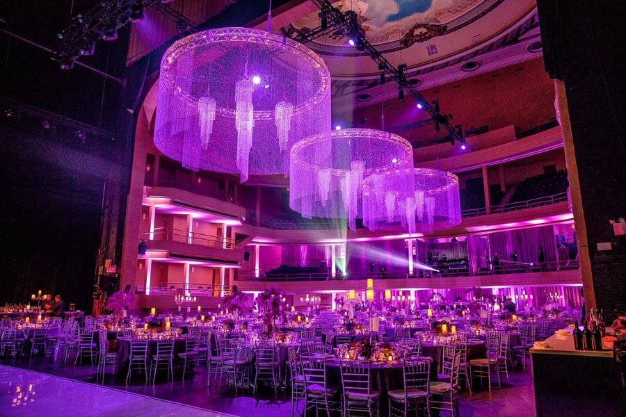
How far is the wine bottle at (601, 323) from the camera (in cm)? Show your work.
Edges: (599, 309), (602, 337)
Actual size ≈ 27.4 cm
Apparent size = √((602 - 599)² + (337 - 309)²) = 28 px
Focal length ≈ 420 px
Distance = focal length · actual size / apparent size = 420 · 27.4 / 28 = 411.0 cm
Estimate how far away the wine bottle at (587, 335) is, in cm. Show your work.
Edges: (585, 320), (589, 350)
Actual size ≈ 26.2 cm
Apparent size = √((589 - 585)² + (350 - 320)²) = 30 px
Distance = focal length · actual size / apparent size = 420 · 26.2 / 30 = 366.8 cm
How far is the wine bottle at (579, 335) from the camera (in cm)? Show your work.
Edges: (576, 321), (579, 350)
Actual size ≈ 25.4 cm
Apparent size = √((579 - 576)² + (350 - 321)²) = 29 px
Distance = focal length · actual size / apparent size = 420 · 25.4 / 29 = 367.9 cm
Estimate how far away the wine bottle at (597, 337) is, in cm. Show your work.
Edges: (595, 327), (597, 350)
Actual size ≈ 19.7 cm
Apparent size = √((597 - 595)² + (350 - 327)²) = 23 px
Distance = focal length · actual size / apparent size = 420 · 19.7 / 23 = 359.7 cm
